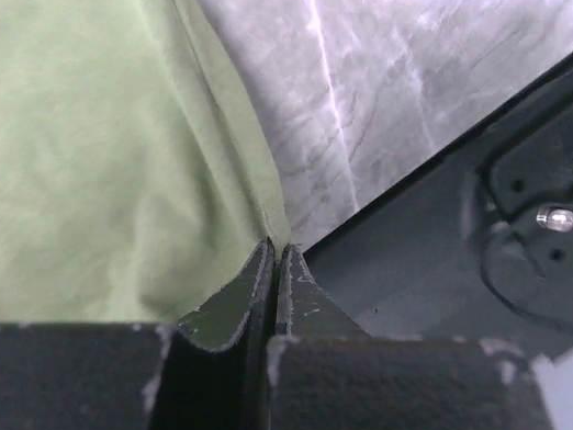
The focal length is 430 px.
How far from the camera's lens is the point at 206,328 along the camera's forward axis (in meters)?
0.077

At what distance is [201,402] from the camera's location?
0.048 meters

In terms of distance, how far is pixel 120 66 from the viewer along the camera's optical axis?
0.519ft

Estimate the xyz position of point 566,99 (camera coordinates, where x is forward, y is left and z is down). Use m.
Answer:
(0.178, -0.120, -0.050)

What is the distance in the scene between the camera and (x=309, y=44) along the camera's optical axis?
165mm

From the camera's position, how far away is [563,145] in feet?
0.581

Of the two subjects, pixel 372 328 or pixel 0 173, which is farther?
pixel 372 328

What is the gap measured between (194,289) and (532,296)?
6.19 inches

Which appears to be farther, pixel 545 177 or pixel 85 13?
pixel 545 177

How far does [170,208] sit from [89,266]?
0.133 ft

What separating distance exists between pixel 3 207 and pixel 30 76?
51 millimetres

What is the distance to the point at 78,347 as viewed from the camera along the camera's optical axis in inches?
1.33

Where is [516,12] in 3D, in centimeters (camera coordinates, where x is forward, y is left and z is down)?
(17.0, -9.5, -8.3)

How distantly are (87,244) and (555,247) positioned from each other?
200 millimetres

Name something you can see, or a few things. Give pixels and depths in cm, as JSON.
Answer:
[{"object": "olive cloth", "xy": [80, 133], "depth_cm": 16.3}, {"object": "black base rail", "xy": [442, 264], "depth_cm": 19.3}]

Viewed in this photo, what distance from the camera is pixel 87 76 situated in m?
0.158

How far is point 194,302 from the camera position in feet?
0.596

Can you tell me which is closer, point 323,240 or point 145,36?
point 145,36
